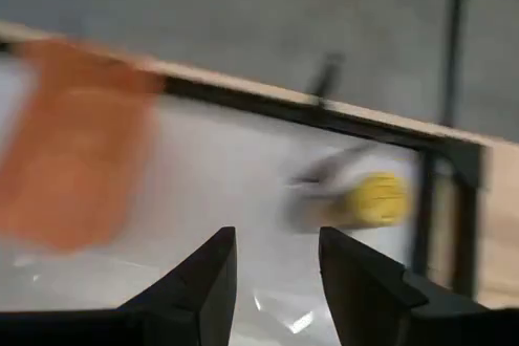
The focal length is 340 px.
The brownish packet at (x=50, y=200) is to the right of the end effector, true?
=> No
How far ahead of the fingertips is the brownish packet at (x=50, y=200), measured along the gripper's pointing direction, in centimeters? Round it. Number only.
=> 25
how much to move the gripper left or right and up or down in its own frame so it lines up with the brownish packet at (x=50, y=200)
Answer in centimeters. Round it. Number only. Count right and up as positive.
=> [-23, -10]
